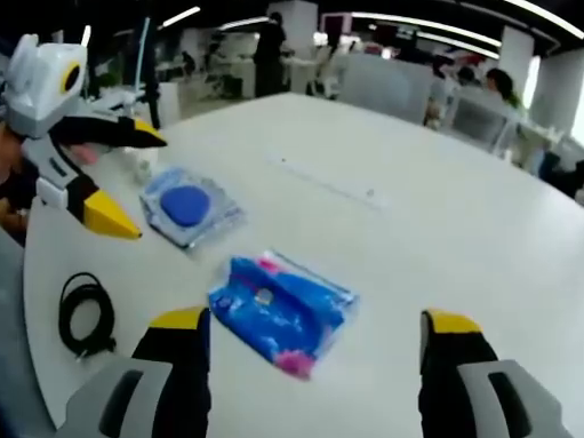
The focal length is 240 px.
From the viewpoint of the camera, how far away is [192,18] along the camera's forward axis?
139.27 inches

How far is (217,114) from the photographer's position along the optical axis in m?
0.798

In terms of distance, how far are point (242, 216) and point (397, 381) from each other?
0.915 ft

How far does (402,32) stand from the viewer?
2.167 meters

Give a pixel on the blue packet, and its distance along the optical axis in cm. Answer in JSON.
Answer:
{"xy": [281, 311], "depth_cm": 22.6}

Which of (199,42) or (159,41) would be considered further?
(199,42)

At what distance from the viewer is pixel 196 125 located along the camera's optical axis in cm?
70.8

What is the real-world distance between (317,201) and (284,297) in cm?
19.9

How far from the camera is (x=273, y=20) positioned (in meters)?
2.596

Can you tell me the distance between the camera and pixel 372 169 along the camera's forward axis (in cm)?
48.0

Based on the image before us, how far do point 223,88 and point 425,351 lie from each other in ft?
16.191

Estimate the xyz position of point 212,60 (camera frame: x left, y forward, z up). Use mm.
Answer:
(1724, 4018, 3220)

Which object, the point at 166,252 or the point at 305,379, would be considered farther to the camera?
the point at 166,252

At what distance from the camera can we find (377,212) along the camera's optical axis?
0.371m

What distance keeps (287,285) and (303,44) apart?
4949 millimetres

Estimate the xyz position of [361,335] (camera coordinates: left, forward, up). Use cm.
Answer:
(-6.8, 21.8, -11.9)

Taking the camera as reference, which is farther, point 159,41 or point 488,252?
point 159,41

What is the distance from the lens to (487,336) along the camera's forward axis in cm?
19.0
